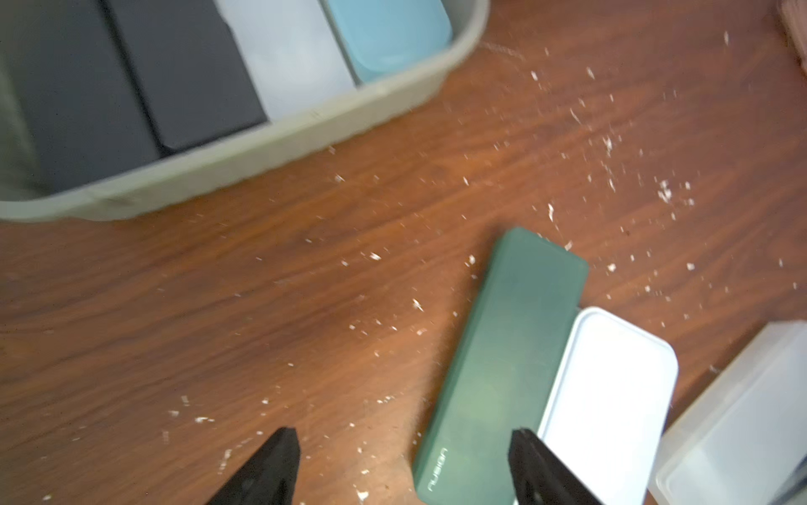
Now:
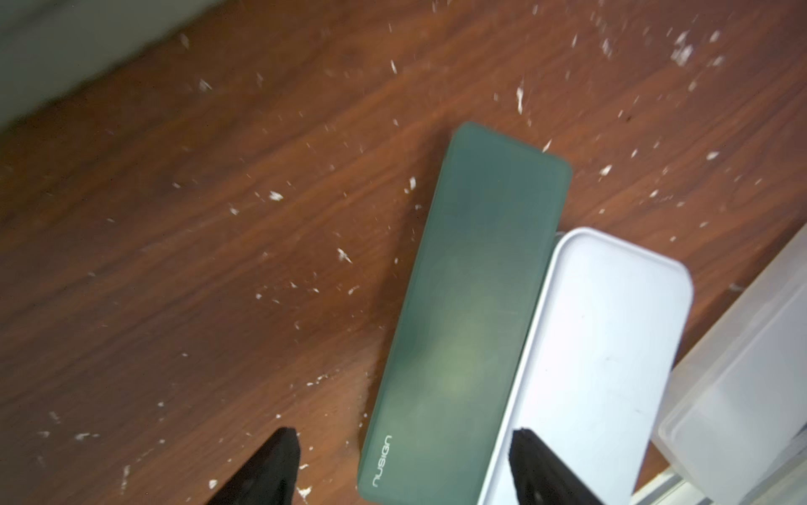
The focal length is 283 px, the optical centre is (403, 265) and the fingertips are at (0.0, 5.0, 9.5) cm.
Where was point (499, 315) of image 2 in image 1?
[532, 365]
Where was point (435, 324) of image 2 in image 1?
[483, 367]
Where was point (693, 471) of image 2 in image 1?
out of view
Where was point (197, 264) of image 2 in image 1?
[312, 298]
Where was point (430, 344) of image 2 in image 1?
[478, 382]
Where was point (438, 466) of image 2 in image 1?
[480, 481]
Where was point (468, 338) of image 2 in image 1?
[509, 379]
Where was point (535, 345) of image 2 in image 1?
[559, 391]
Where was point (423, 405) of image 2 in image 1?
[470, 429]
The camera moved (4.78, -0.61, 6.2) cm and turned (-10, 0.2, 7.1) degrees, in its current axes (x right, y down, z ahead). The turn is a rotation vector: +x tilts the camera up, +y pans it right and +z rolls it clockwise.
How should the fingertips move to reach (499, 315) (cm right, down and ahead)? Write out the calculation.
In image 1: (532, 365)
Lens distortion: small
With the camera's turn undone = (532, 365) rotated by (10, -0.2, -7.1) degrees = (534, 297)
Shift in x = 534 - 499 = 35 px
Pixels from centre = 534 - 403 = 131 px
Depth = (focal length * move right - pixels from centre * move ahead) / shift = (283 * 4.78 - 131 * 6.2) / 35 = (1352.74 - 812.2) / 35 = 540.54 / 35 = 15.4 cm
Right of the camera ≈ 5.3 cm
Down from the camera ≈ 2.5 cm
From the fingertips = (right, down, depth) - fingertips = (5.3, 2.5, 15.4) - (0.0, 5.0, 9.5) = (5.3, -2.5, 5.9) cm
Between the fingers? no
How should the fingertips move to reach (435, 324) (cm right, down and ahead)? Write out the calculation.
In image 1: (483, 367)
Lens distortion: small
With the camera's turn undone = (483, 367) rotated by (10, -0.2, -7.1) degrees = (487, 304)
Shift in x = 487 - 435 = 52 px
Pixels from centre = 487 - 403 = 84 px
Depth = (focal length * move right - pixels from centre * move ahead) / shift = (283 * 4.78 - 84 * 6.2) / 52 = (1352.74 - 520.8) / 52 = 831.94 / 52 = 16.0 cm
Right of the camera ≈ 1.8 cm
Down from the camera ≈ 3.1 cm
From the fingertips = (right, down, depth) - fingertips = (1.8, 3.1, 16.0) - (0.0, 5.0, 9.5) = (1.8, -1.9, 6.5) cm
Between the fingers? no
